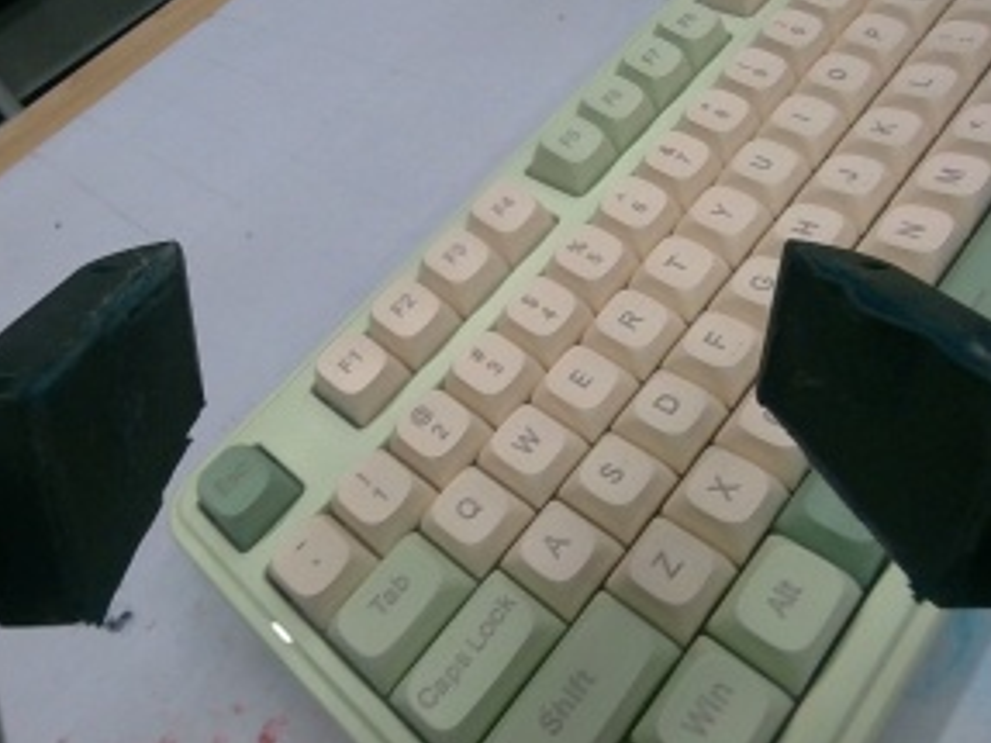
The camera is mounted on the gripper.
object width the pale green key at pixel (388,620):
17 millimetres
